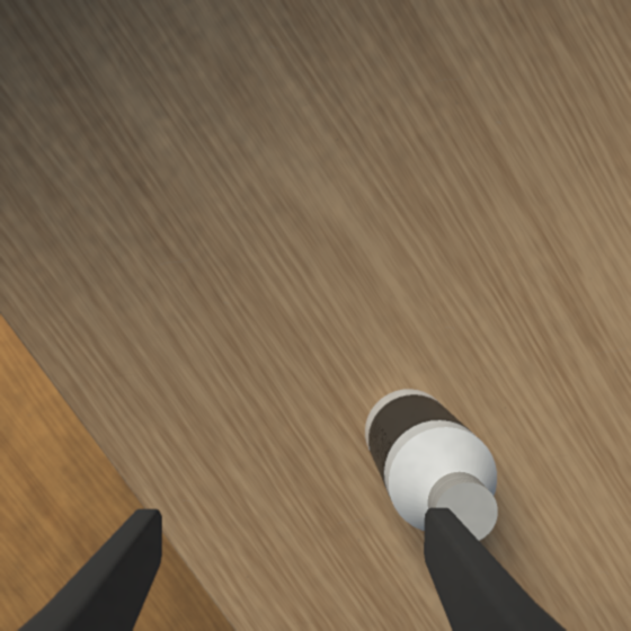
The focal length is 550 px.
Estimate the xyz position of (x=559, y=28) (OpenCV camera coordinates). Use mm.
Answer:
(159, -187, 358)

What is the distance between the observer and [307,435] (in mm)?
376

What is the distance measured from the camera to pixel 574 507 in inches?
15.46

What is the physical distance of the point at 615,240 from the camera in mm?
374

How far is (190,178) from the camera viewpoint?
13.95 inches

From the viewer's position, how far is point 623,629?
405 mm

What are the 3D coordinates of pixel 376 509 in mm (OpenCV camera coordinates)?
(43, 136, 384)

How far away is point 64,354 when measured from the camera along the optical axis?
0.361 m

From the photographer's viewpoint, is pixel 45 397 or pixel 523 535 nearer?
pixel 523 535

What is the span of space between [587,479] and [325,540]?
0.192 m

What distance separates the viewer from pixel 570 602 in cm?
40.0

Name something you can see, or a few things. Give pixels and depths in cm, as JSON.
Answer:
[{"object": "bottle", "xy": [432, 461], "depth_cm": 27.8}]

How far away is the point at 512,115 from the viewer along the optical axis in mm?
362

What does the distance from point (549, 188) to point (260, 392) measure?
9.37 inches

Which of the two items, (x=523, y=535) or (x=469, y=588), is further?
(x=523, y=535)

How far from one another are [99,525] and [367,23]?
45.35 inches

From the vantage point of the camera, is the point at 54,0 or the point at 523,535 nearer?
the point at 54,0

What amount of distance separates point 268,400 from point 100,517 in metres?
0.980
